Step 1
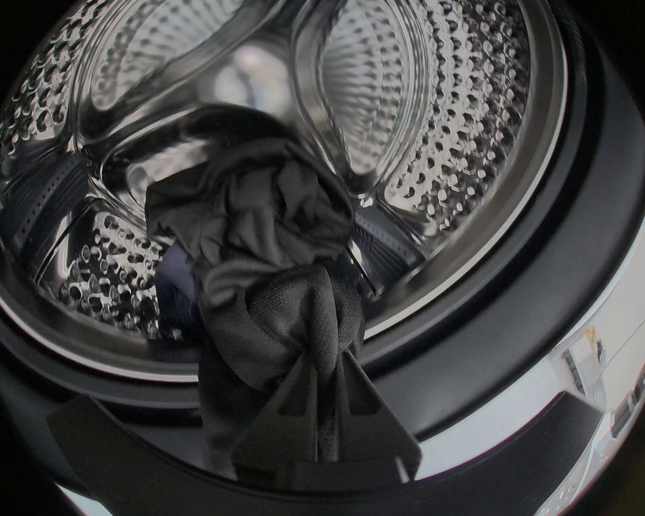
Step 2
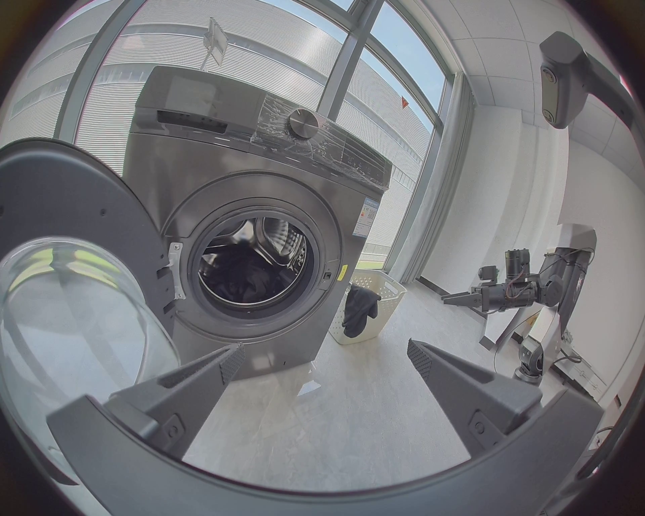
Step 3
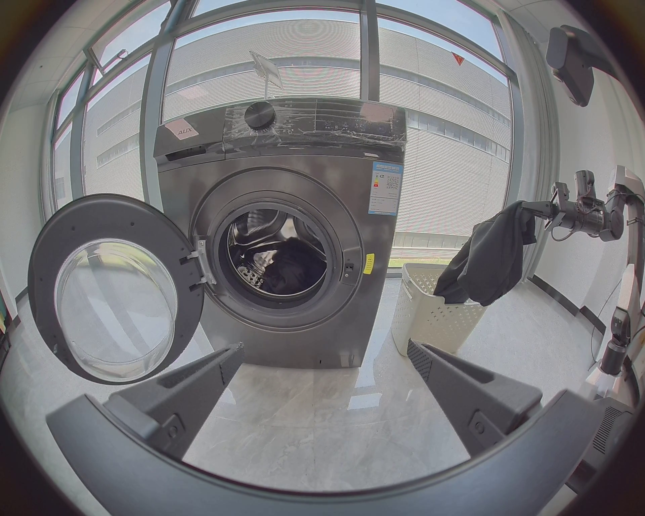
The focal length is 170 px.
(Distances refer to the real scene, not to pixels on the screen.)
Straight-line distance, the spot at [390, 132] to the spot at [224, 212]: 39 centimetres.
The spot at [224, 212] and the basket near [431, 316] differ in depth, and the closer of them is the spot at [224, 212].
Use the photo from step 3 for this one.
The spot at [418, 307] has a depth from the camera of 55 centimetres.
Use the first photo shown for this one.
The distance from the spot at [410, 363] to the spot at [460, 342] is 3 centimetres.
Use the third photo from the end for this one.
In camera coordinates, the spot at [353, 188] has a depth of 29 centimetres.
